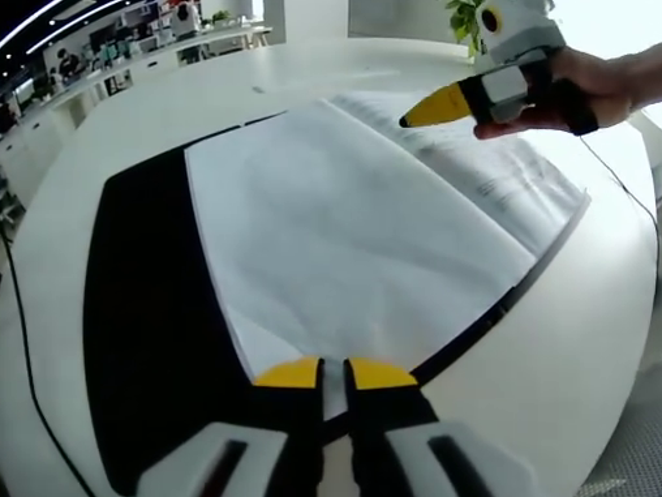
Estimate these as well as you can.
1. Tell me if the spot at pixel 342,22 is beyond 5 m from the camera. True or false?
False.
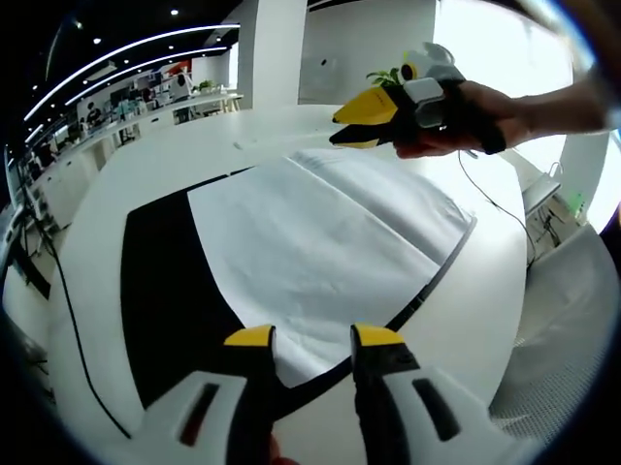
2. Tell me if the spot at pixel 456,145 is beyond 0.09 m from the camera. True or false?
True.
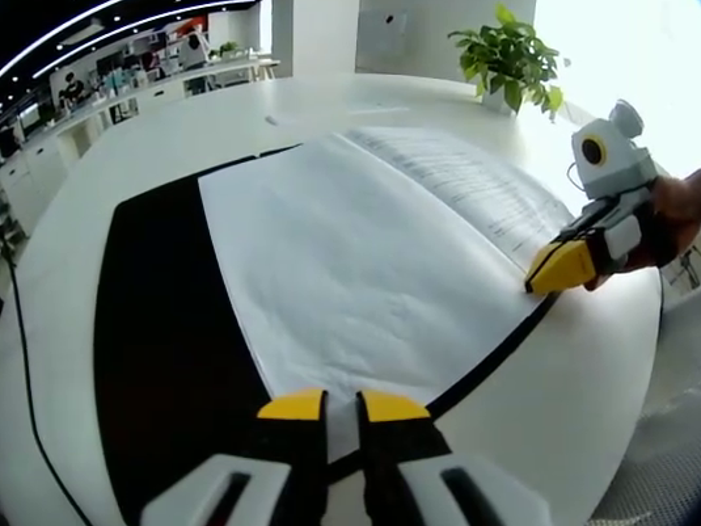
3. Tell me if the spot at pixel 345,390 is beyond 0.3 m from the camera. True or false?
False.
